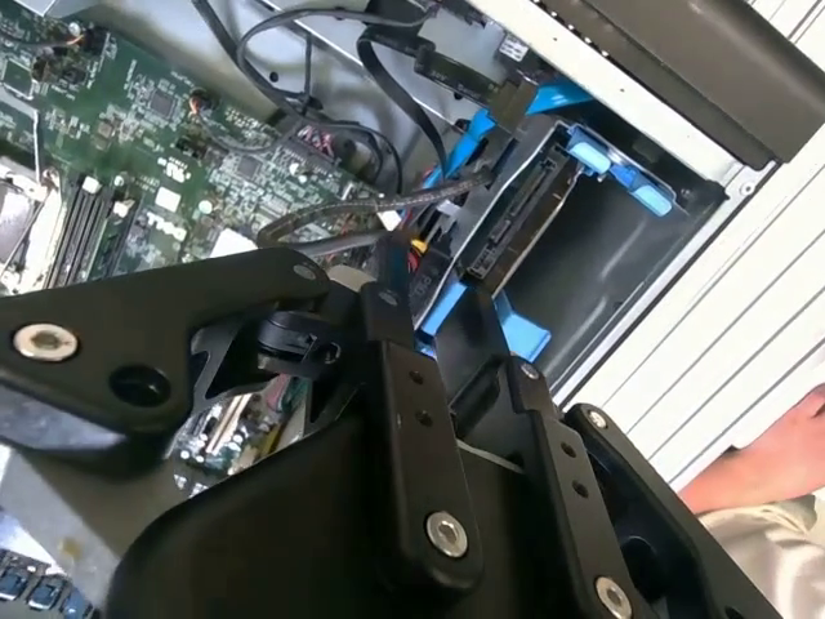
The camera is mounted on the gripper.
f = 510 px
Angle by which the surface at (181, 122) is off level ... 4°
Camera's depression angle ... 62°
